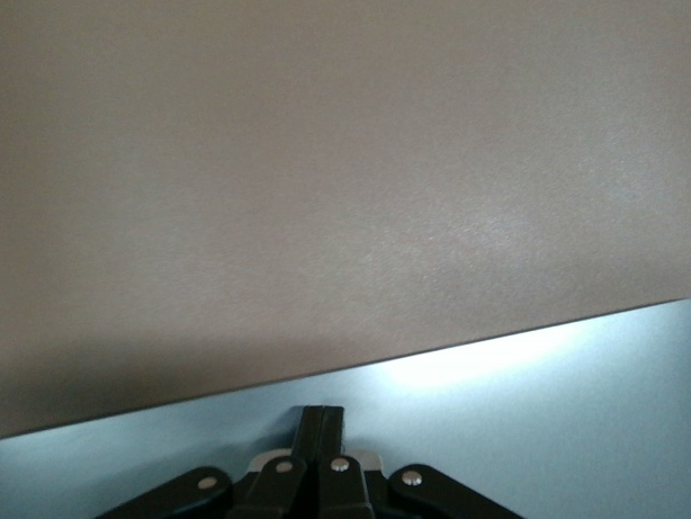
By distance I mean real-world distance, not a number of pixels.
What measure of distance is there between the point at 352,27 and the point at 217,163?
0.089 meters

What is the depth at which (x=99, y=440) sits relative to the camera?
16.4cm

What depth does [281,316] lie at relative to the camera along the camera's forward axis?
18.2 centimetres

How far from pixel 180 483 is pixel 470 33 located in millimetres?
217

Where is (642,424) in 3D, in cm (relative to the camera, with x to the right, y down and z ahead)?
(13.0, 7.3, 18.6)

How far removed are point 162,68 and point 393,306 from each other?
0.144 meters

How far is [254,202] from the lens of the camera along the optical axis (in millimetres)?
188

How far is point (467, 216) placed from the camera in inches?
7.71

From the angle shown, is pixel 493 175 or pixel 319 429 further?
pixel 493 175

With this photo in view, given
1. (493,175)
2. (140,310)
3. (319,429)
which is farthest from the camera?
(493,175)

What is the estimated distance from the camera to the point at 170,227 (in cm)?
18.3

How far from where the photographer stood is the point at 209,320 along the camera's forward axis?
18.0 cm

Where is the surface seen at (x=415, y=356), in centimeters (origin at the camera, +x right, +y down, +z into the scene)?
(3.0, 4.1, 18.2)

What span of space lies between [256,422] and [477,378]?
0.305 feet

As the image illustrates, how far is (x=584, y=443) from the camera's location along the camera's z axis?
18.3cm

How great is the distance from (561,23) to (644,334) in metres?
0.154

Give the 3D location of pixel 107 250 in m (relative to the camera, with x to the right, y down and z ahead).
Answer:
(-0.098, -0.004, 0.179)

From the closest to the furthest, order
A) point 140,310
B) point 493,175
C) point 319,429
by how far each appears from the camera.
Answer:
point 319,429, point 140,310, point 493,175

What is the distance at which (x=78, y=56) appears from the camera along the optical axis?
188mm

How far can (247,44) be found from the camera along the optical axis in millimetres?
196

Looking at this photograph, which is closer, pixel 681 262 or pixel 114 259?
pixel 114 259

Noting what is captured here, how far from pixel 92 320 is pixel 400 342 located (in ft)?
0.414
